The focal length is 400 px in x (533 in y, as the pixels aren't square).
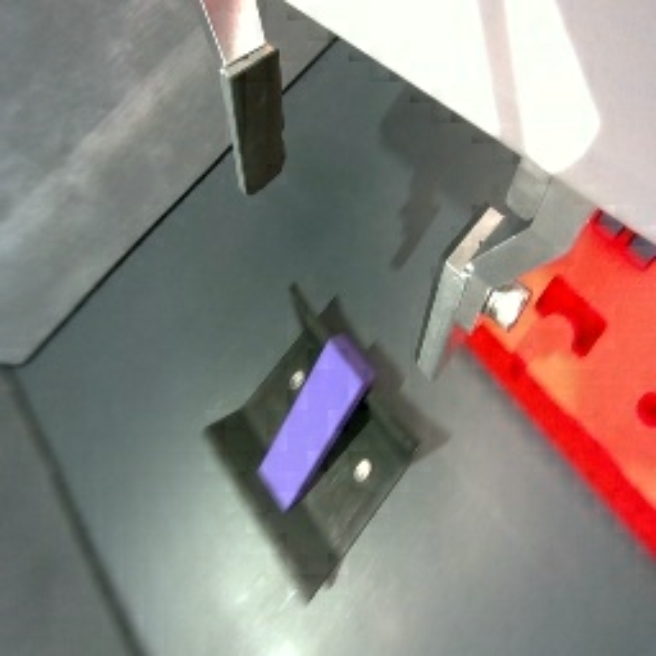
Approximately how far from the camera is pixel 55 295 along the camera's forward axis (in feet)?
1.22

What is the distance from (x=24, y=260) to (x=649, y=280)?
50.8cm

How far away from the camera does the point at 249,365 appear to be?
351 millimetres

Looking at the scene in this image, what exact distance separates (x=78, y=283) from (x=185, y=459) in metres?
0.17

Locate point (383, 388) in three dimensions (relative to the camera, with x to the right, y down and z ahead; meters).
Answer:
(0.052, 0.038, 0.333)

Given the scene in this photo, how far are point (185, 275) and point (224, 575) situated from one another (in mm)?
203

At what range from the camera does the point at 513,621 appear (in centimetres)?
28.0

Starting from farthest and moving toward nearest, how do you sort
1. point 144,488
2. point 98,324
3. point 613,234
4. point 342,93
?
1. point 342,93
2. point 98,324
3. point 144,488
4. point 613,234

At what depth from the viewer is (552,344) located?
27.6cm

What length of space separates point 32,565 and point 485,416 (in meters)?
0.36

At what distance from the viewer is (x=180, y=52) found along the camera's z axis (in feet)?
1.23

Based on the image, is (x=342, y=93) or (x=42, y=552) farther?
(x=342, y=93)

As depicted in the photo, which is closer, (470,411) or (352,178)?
(470,411)

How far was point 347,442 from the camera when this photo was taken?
1.041ft

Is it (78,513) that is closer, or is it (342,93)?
(78,513)

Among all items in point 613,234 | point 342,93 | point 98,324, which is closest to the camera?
point 613,234

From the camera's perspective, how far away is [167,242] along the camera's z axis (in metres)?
0.39

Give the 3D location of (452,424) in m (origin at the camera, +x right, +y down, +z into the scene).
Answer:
(0.105, 0.058, 0.319)

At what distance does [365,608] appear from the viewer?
0.29 meters

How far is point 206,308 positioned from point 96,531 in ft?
0.55

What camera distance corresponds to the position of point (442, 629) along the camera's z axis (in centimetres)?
28.4

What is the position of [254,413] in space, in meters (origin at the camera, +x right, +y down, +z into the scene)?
(-0.055, 0.054, 0.332)

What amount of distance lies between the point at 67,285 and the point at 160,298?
0.284 ft
